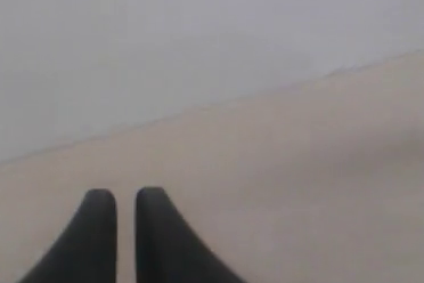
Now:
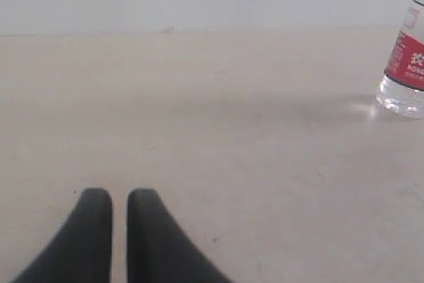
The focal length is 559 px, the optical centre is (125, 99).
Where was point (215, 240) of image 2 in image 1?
out of view
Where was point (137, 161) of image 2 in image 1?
[361, 222]
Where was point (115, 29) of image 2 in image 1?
[308, 81]
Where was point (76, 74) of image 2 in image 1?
[282, 138]
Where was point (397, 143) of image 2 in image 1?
out of view
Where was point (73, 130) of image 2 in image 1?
[292, 198]
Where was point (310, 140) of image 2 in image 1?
out of view
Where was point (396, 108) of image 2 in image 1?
out of view
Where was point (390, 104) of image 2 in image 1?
out of view
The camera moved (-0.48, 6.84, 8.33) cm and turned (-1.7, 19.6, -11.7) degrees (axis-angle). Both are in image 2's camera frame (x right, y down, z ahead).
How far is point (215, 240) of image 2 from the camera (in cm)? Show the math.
In image 1: out of view, so can't triangulate
Estimated depth: about 41.9 cm
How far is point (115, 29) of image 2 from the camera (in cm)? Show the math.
In image 1: (308, 81)
Lens distortion: small
Corrected for the turn = (308, 81) rotated by (1.7, -19.6, 11.7) degrees = (113, 82)
Disparity in y = 82 - 29 = 53 px
Pixels from centre = 82 - 99 = -17 px
Depth = (focal length * move down - pixels from centre * move ahead) / disparity = (559 * 6.84 - (-17) * 8.33) / 53 = (3823.56 - (-141.61)) / 53 = 3965.17 / 53 = 74.8 cm
